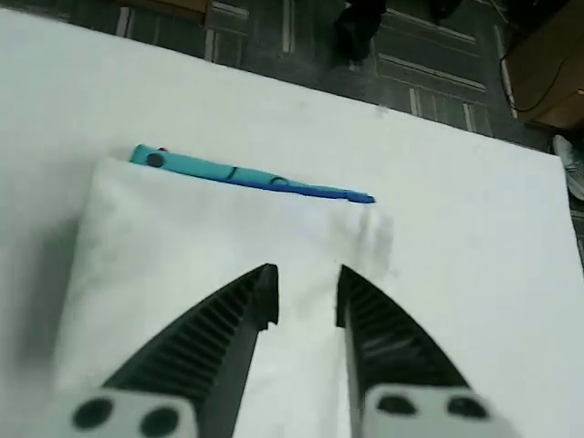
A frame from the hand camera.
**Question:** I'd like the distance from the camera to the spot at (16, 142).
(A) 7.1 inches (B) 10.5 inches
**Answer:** B

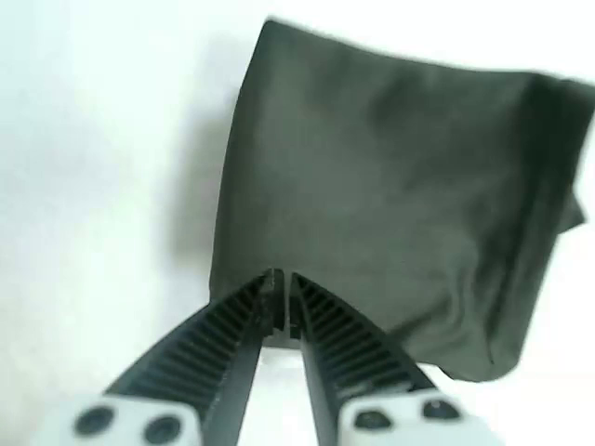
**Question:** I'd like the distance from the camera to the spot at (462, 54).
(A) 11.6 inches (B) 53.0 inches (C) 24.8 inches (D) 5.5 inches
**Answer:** A

